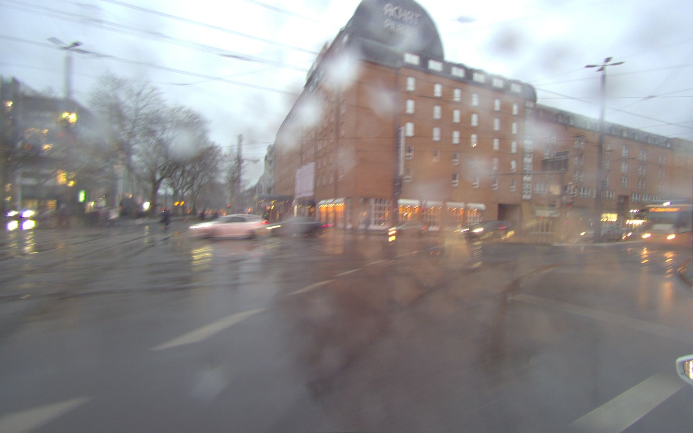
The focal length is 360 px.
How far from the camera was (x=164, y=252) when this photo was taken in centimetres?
1132

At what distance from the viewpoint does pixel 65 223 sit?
82.9ft

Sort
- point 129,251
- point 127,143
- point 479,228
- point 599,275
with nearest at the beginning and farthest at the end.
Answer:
point 599,275, point 129,251, point 479,228, point 127,143

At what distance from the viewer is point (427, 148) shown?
46.2m

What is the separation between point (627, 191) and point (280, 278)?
3236 inches

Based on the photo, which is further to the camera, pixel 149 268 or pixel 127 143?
pixel 127 143

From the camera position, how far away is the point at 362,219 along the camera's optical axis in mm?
43382

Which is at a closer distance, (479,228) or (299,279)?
(299,279)

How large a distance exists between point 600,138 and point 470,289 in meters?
72.6

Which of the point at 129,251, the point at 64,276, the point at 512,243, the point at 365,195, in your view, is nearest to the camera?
the point at 64,276

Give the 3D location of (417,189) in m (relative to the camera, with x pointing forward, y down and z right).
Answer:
(45.53, -3.60, 8.71)

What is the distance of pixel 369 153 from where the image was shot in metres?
42.2

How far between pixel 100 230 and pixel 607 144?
258 ft

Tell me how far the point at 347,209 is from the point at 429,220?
1146 centimetres

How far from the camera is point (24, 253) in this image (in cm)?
1017

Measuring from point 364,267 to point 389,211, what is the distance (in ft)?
114

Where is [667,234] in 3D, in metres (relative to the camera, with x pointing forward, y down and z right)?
(23.67, 0.97, 21.20)

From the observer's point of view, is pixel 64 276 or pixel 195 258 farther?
pixel 195 258

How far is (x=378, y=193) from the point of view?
43.2m

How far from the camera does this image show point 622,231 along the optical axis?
3194 centimetres

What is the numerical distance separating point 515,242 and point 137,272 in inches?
894

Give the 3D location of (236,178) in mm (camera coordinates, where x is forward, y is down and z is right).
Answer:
(40766, -4530, -12912)

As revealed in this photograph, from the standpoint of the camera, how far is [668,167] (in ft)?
247
